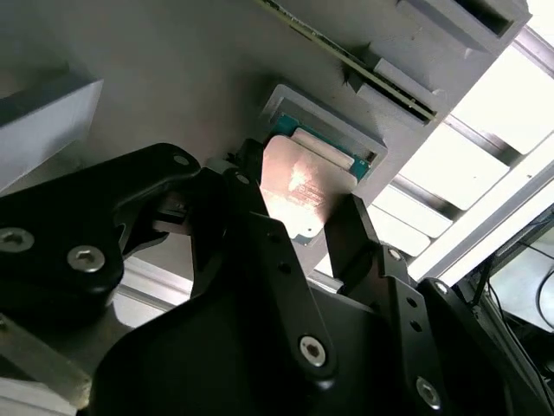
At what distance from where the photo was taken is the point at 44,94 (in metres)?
0.126

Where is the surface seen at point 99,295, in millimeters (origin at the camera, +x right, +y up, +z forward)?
(-31, -16, 61)

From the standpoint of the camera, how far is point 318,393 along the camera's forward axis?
58 mm

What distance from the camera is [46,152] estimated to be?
5.44 inches

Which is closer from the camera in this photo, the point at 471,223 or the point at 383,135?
the point at 383,135

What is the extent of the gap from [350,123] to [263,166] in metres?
0.044

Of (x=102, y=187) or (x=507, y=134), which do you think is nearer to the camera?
(x=102, y=187)

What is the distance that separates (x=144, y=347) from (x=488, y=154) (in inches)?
7.09

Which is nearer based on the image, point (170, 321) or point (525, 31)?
point (170, 321)

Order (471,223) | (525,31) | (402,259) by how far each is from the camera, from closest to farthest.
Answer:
1. (402,259)
2. (525,31)
3. (471,223)

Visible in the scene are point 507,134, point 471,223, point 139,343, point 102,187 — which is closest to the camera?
point 139,343

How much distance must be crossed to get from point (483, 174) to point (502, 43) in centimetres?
7.9

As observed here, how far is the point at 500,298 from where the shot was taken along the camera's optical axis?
3.963 feet

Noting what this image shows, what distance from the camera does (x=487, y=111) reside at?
16.0 centimetres

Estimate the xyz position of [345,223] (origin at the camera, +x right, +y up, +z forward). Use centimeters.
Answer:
(2.9, -0.7, 14.4)

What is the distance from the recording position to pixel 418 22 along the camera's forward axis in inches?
5.30

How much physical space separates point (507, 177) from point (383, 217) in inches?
2.61

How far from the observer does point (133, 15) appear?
0.137 meters

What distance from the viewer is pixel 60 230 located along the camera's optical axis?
0.067 meters

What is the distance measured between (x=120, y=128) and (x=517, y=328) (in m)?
1.754

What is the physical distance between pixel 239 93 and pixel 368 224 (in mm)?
80

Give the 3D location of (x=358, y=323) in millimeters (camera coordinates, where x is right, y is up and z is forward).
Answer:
(20, -29, 83)

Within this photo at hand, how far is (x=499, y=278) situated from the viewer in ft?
3.777
